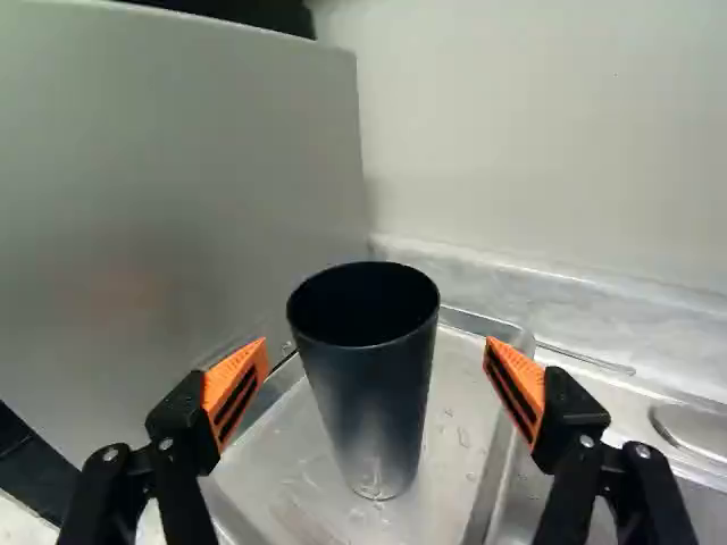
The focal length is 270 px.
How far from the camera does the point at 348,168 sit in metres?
0.321

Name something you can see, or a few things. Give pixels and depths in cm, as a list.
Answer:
- metal tray (454,426): 25.3 cm
- dark cup (369,396): 13.9 cm

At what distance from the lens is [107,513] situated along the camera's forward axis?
81 millimetres

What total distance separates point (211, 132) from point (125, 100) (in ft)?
0.161

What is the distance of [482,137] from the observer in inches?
12.56

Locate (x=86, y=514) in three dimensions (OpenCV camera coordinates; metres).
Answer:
(-0.089, 0.073, 0.079)

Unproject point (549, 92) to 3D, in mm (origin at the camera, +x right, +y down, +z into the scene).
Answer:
(179, -194, 270)

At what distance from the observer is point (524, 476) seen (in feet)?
0.780

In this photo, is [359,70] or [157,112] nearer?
[157,112]

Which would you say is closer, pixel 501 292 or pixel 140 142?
pixel 140 142

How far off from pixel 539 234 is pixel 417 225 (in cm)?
16.3

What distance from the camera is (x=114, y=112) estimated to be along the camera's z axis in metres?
0.142

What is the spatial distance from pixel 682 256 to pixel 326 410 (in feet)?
1.242

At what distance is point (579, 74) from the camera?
0.252 m

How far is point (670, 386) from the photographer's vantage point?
28.2 centimetres

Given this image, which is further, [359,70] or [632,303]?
[359,70]

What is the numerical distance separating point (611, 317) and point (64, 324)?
47.4 centimetres

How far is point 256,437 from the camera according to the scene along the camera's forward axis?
257 mm
